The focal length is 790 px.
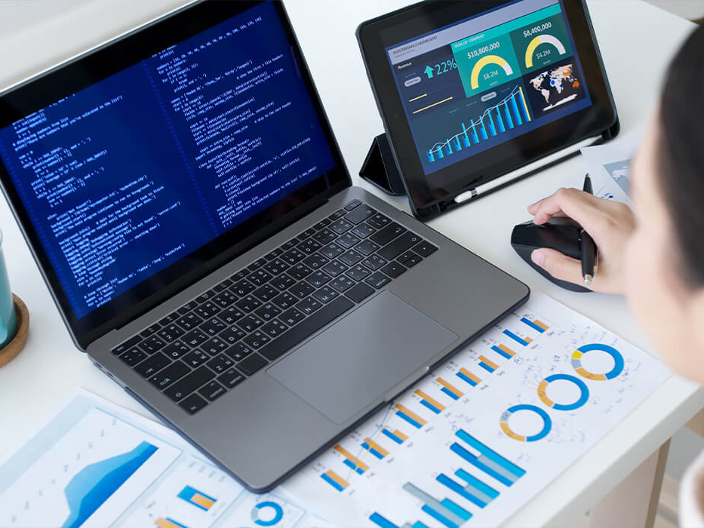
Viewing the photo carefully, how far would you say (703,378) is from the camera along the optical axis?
1.91 feet

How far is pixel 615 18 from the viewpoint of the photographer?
1301 mm

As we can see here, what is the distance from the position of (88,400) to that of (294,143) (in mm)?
370

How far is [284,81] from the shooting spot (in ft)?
3.01

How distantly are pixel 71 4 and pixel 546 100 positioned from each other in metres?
0.62

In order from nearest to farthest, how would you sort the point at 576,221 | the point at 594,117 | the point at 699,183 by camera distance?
the point at 699,183
the point at 576,221
the point at 594,117

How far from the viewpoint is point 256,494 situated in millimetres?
701

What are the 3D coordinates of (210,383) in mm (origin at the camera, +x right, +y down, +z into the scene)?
(-138, 117, 772)

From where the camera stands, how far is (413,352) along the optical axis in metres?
0.79

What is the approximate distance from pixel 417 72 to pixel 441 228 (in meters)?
0.19

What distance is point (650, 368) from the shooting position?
78 centimetres

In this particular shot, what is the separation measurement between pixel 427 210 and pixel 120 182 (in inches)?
14.4

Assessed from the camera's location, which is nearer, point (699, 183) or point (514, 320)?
point (699, 183)

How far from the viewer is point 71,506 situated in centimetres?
70

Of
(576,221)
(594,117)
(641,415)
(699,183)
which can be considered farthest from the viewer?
(594,117)

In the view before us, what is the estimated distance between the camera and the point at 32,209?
759 millimetres

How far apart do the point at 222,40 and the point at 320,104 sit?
5.6 inches

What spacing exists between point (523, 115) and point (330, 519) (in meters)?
0.57

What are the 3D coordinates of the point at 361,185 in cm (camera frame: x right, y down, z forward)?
(1, -10, 104)

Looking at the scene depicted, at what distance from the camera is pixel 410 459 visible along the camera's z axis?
0.72 metres

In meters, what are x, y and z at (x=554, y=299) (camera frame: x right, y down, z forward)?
(0.22, 0.04, 0.86)

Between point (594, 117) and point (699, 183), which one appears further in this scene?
point (594, 117)

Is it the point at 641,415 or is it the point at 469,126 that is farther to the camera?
the point at 469,126
